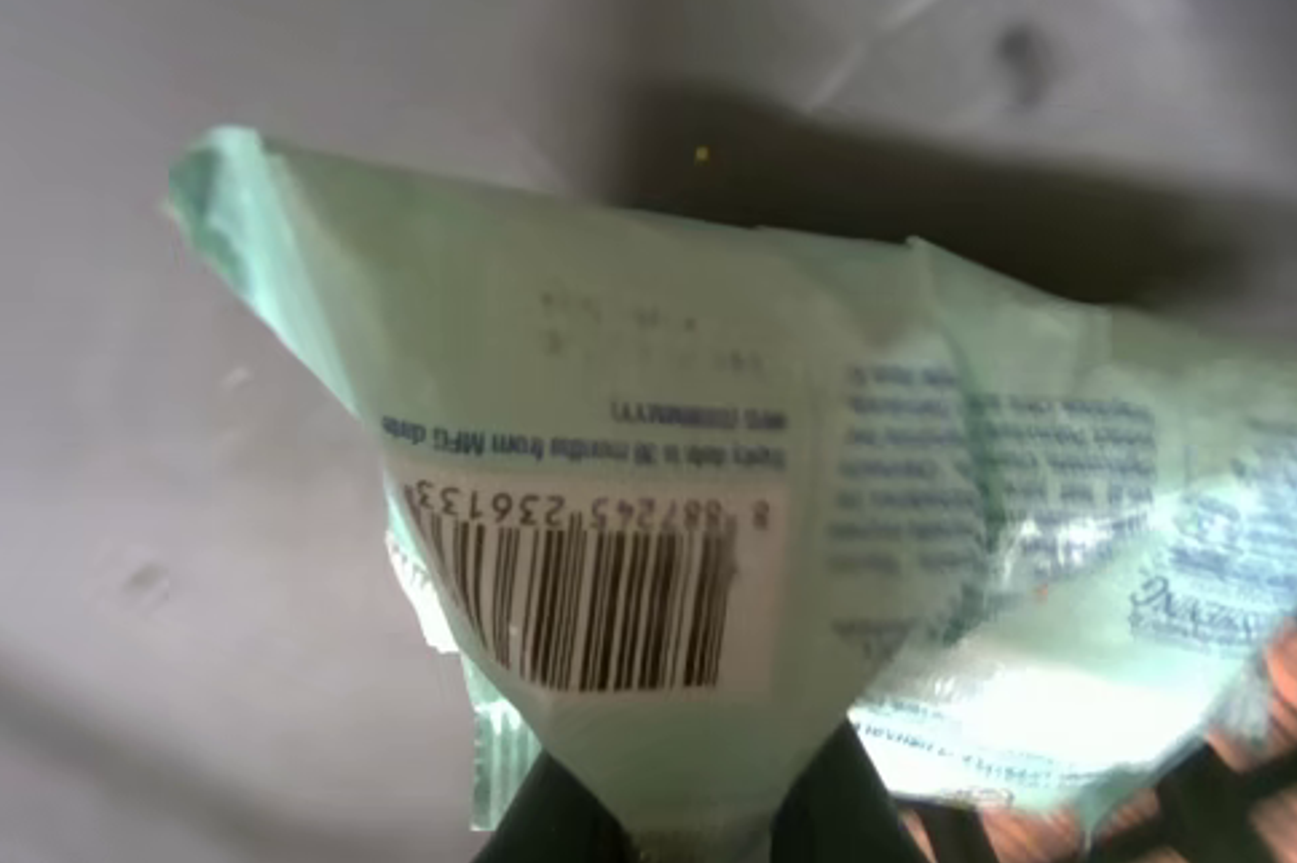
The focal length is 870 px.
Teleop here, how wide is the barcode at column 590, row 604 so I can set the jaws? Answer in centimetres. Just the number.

1.4

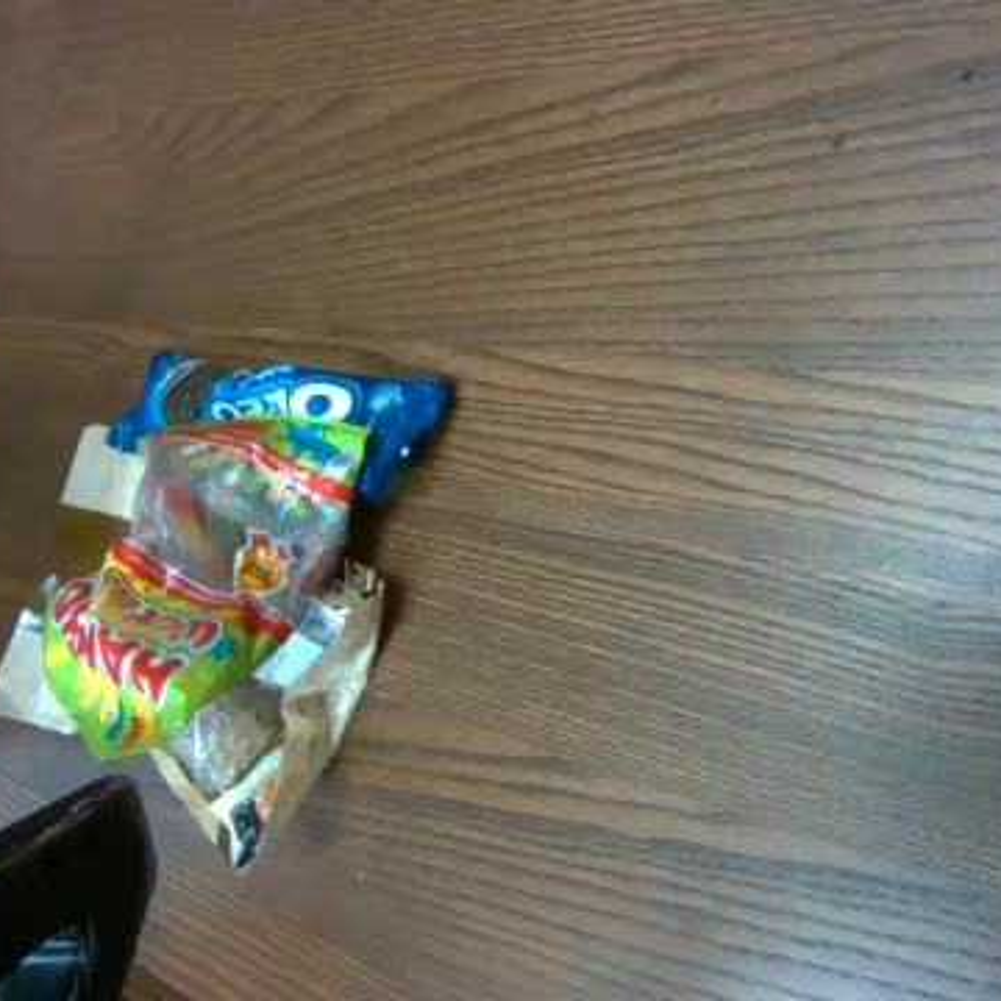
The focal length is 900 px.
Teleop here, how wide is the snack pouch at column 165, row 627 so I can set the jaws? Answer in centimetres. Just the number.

8.2

